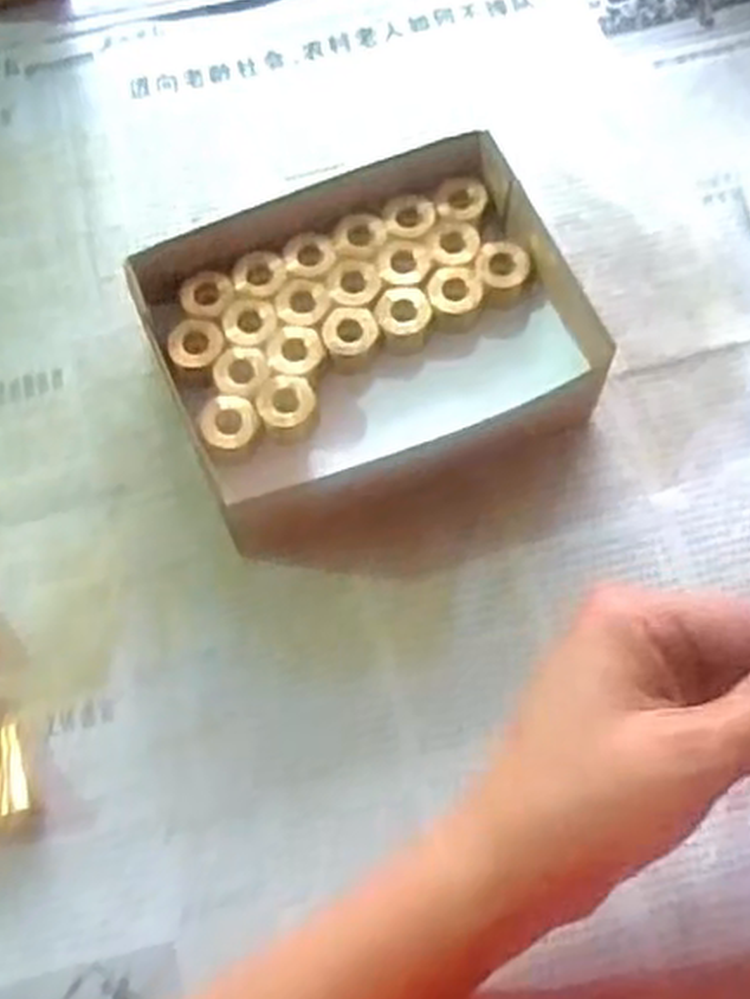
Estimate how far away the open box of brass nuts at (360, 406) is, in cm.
44.4
